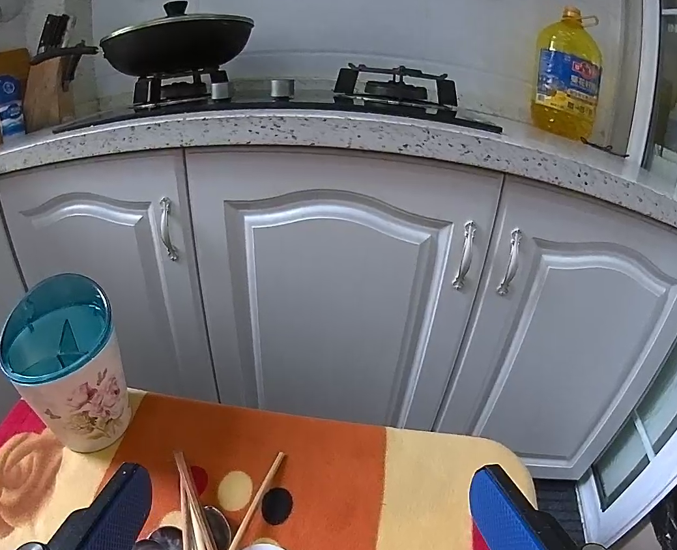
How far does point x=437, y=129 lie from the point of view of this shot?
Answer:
467 millimetres
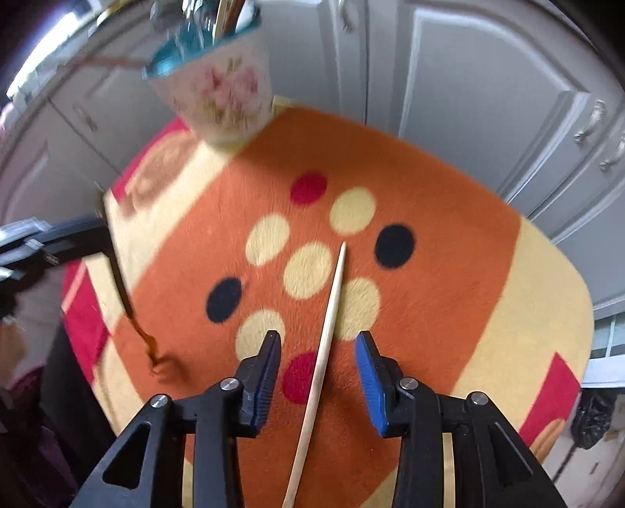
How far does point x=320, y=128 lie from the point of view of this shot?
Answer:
203 millimetres
